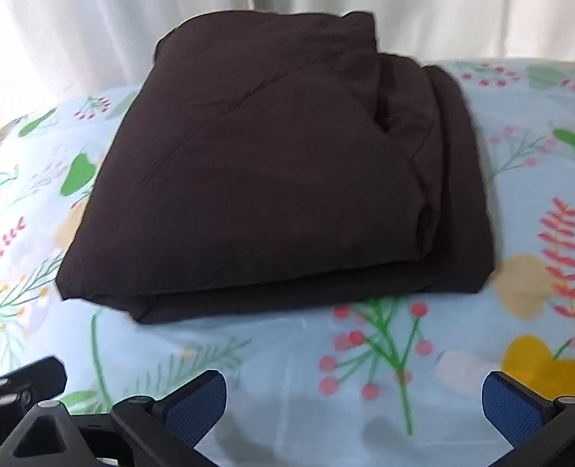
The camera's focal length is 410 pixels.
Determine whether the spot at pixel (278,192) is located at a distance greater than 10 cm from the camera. Yep.
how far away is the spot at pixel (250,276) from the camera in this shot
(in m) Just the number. 0.242
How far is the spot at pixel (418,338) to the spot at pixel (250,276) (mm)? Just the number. 116
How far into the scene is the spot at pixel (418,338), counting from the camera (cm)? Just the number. 25.2
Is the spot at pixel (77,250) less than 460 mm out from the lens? Yep.
